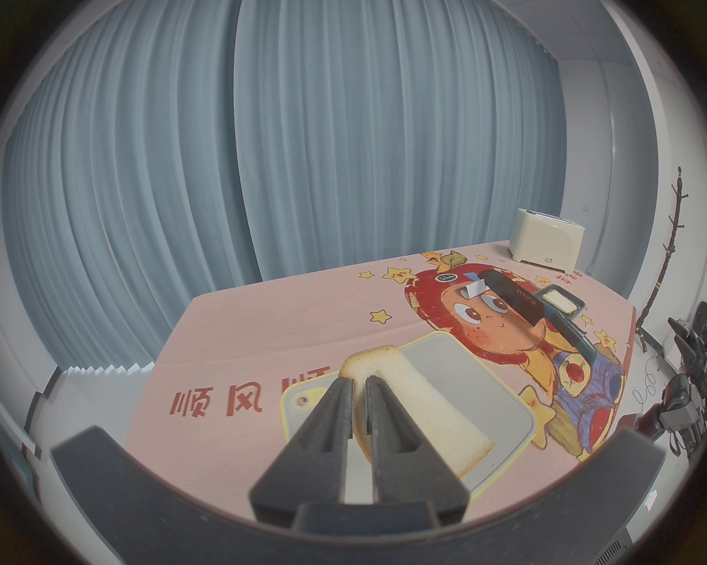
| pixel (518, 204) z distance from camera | 128.1 centimetres |
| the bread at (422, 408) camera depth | 7.5 centimetres |
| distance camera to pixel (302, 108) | 67.3 centimetres |
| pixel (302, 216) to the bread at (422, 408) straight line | 94.8 centimetres |
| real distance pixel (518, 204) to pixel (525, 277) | 146.8 centimetres |
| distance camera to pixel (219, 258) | 83.8 centimetres |
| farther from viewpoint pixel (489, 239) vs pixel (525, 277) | Pixel (489, 239) |
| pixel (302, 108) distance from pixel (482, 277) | 98.7 centimetres |
